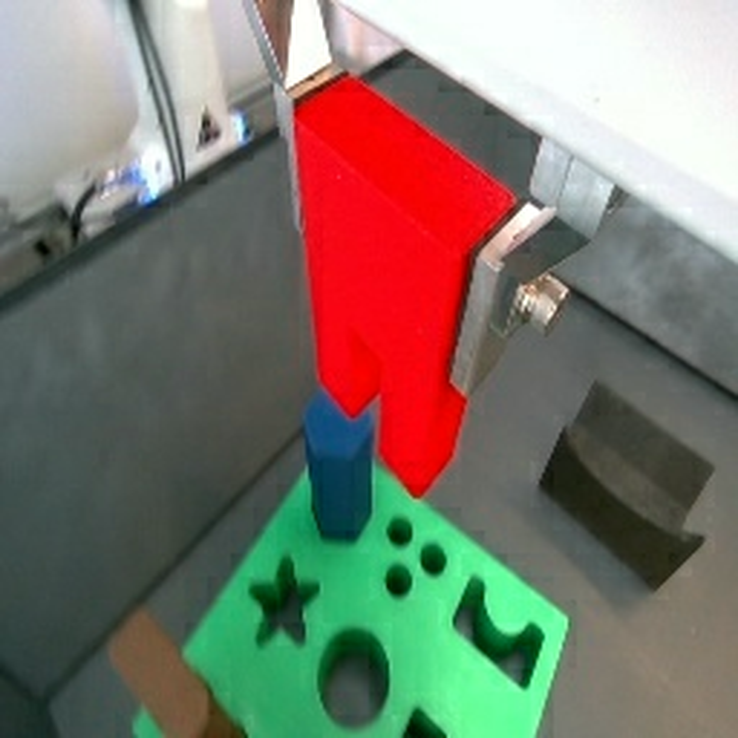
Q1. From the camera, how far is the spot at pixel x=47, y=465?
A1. About 36.1 cm.

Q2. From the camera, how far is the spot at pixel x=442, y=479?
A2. About 46.0 cm.

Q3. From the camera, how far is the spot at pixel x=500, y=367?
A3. About 53.3 cm.

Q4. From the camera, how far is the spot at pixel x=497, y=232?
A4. About 11.2 cm.

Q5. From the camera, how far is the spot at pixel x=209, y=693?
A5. About 23.2 cm.

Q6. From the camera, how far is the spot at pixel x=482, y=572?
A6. About 36.1 cm.

